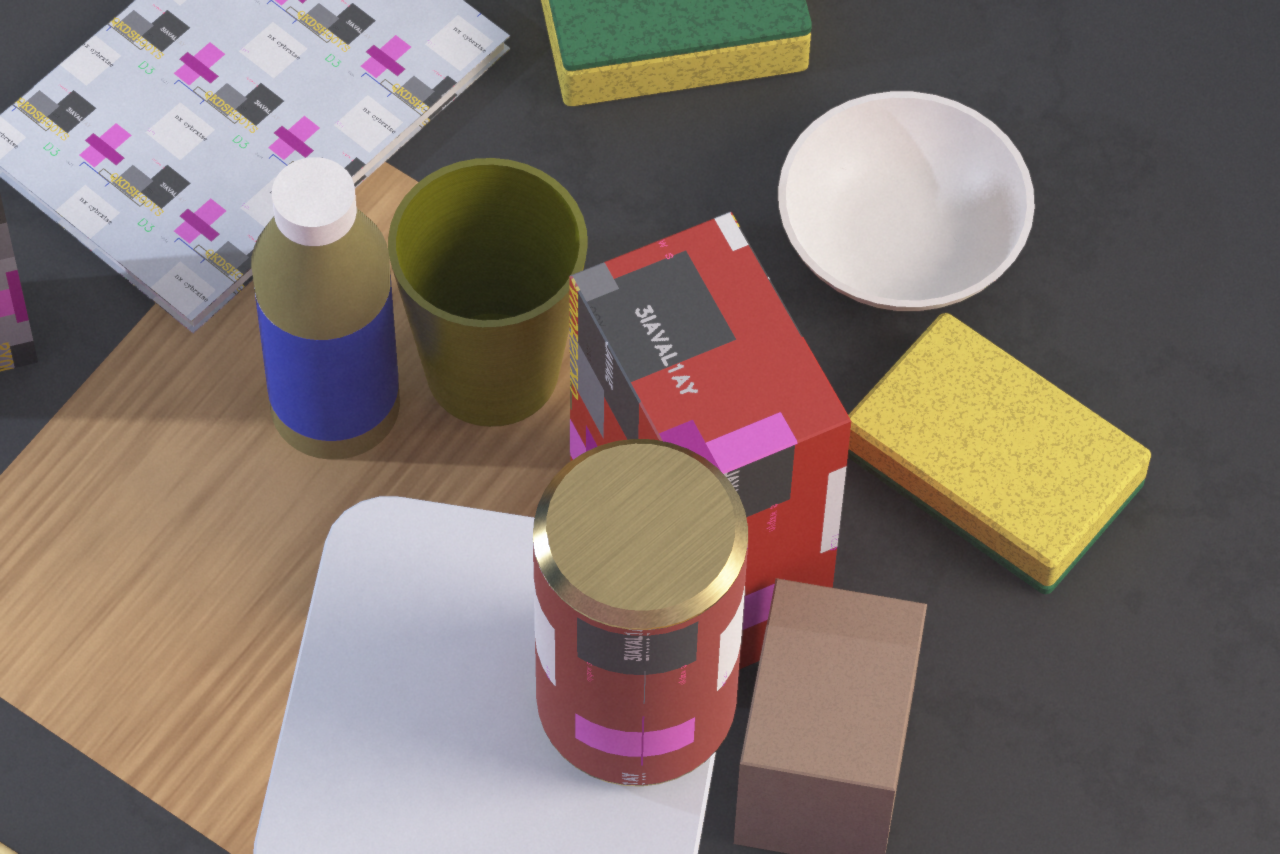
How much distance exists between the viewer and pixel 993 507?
62.57 inches

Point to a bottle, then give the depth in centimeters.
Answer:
(325,315), 153.1 centimeters

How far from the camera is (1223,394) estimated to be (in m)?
1.645

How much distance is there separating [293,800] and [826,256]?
1.334 feet

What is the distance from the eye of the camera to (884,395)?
161.3 cm

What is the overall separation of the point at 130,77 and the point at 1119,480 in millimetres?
438

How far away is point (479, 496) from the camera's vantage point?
1.617 m

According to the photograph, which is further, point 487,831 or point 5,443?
point 5,443

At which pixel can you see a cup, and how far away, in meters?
(488, 270), 1.632 meters

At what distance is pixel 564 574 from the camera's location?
126.2 centimetres

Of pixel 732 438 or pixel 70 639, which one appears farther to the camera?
pixel 70 639

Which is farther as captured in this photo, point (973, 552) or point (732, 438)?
point (973, 552)

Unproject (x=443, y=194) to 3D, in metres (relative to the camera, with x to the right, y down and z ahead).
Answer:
(-0.075, -0.089, 1.587)

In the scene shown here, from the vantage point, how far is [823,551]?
1526 millimetres

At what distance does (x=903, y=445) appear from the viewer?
1602 millimetres

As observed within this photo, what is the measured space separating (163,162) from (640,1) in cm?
20.5

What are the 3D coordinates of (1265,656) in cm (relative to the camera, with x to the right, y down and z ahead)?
(23.9, 8.8, 158.8)

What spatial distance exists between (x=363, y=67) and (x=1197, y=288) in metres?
0.351

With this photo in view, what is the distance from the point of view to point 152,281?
1652 mm
